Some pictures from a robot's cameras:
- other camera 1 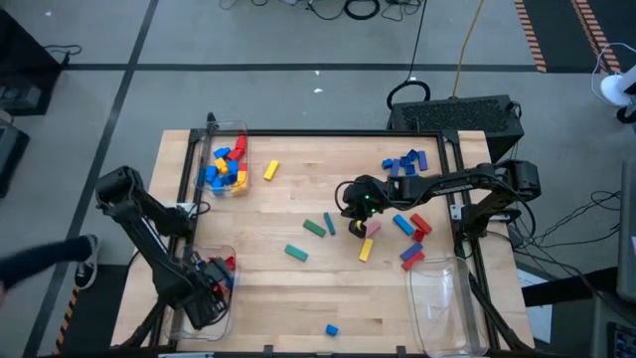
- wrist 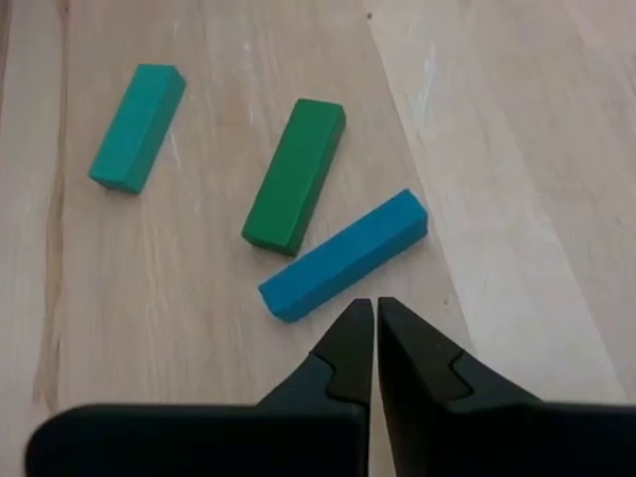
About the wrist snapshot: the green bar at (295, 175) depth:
20cm
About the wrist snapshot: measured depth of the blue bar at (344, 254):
17cm
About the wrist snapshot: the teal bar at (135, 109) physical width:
3cm
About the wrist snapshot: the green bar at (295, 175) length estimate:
8cm
